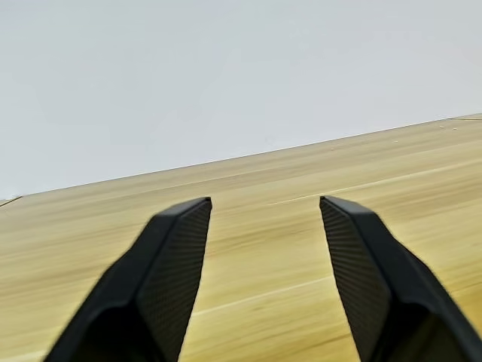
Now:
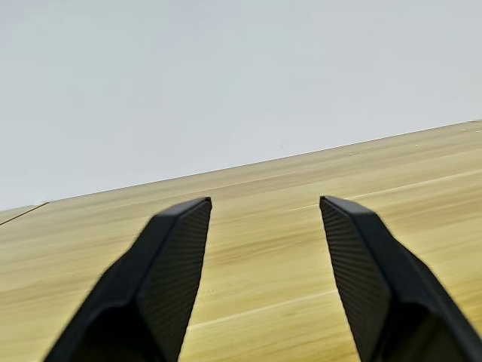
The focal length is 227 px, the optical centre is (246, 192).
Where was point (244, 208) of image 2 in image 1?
[223, 202]
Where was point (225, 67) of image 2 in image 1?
[206, 58]
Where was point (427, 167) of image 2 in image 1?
[403, 162]
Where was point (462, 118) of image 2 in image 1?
[439, 115]
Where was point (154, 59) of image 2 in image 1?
[131, 48]
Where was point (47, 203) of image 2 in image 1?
[20, 197]
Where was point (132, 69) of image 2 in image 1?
[108, 57]
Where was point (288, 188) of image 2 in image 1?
[269, 182]
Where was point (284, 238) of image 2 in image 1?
[261, 232]
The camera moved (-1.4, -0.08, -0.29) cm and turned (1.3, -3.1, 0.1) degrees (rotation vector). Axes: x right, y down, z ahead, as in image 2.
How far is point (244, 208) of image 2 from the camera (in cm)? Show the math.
In image 1: (223, 202)
Lens distortion: small
Corrected for the turn = (223, 202) rotated by (-1.3, 3.1, -0.1) degrees = (235, 207)
Shift in x = 235 − 244 = -9 px, too small to triangulate
Depth ≈ 39.9 cm
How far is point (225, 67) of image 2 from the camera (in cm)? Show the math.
In image 1: (206, 58)
Lens distortion: small
Corrected for the turn = (206, 58) rotated by (-1.3, 3.1, -0.1) degrees = (219, 66)
Shift in x = 219 − 225 = -6 px, too small to triangulate
Depth ≈ 55.0 cm
